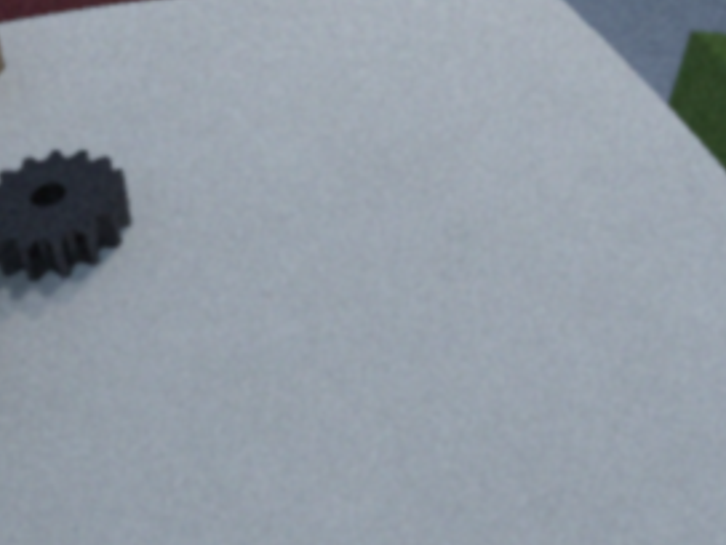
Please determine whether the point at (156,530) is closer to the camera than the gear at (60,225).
Yes.

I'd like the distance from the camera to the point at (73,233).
19.7 centimeters.

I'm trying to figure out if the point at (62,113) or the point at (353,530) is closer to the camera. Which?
The point at (353,530).

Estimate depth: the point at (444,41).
31.6 centimeters.

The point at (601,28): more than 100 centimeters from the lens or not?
Yes.

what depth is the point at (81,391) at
17.3 centimeters.

